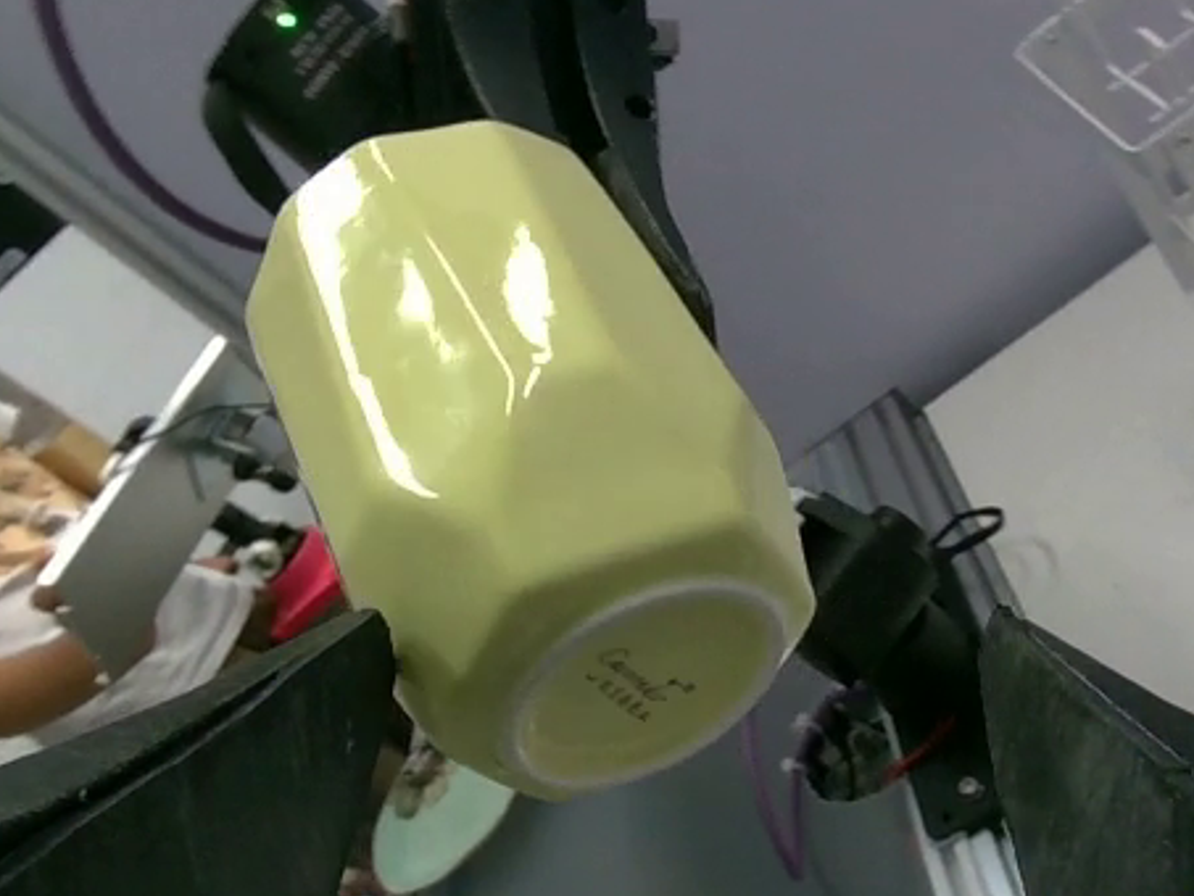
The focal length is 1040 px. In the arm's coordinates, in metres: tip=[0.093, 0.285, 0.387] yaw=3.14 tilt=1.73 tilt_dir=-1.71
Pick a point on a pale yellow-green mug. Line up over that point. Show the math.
Pale yellow-green mug: at (544, 470)
Spot straight below the gripper: (682, 634)
Error right in the picture ≈ -0.001 m
Error up in the picture ≈ 0.011 m
Picture right, in the arm's axes = (cos(yaw), sin(yaw)) = (cos(3.14), sin(3.14)) = (-1.000, 0.002)
Picture up, in the arm's axes = (-sin(yaw), cos(yaw)) = (-0.002, -1.000)
Move = error right * picture right + error up * picture up = -0.001 * (-1.000, 0.002) + 0.011 * (-0.002, -1.000) = (0.001, -0.011) m
Goal = tip + move = (0.093, 0.285) + (0.001, -0.011) = (0.094, 0.274) m
Distance to move = sqrt(0.001^2 + (-0.011)^2) = 0.011 m
Lined up already (within 0.02 m)? 0.011 < 0.02, so yes
